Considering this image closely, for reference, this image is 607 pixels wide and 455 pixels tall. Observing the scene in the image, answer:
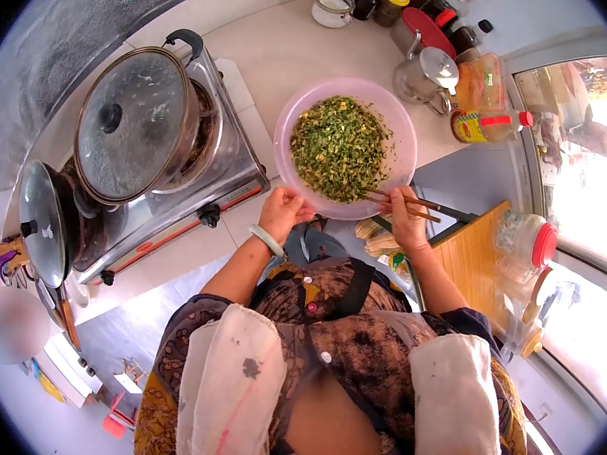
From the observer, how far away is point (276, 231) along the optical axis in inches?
15.06

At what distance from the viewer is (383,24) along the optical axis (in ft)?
1.333

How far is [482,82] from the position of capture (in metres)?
0.341

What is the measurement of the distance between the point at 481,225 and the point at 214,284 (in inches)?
25.43

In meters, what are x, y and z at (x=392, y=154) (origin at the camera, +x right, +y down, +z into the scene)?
(0.202, -0.166, 0.485)

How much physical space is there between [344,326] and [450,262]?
45.9 centimetres

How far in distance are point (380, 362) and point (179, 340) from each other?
0.233 metres

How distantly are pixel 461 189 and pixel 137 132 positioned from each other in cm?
100.5

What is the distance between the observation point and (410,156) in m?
0.432

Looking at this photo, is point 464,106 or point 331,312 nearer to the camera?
point 331,312

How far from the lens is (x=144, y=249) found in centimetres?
47.2

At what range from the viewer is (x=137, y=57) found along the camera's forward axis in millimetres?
215

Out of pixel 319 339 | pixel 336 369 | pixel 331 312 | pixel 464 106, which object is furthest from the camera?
pixel 464 106

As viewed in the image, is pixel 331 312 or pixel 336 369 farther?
pixel 331 312

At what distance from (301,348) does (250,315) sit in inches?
2.31

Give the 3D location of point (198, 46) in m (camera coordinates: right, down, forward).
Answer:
(-0.151, -0.253, 0.229)

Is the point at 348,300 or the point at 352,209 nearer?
the point at 348,300

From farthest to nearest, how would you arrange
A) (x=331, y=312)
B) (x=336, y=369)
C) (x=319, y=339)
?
(x=331, y=312)
(x=319, y=339)
(x=336, y=369)

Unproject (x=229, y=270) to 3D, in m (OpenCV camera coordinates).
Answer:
(-0.114, 0.067, 0.345)

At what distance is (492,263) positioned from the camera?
51.6 cm

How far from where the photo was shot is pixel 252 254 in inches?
14.07

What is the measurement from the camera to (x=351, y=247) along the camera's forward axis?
1286 millimetres

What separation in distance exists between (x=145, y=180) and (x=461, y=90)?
680 mm
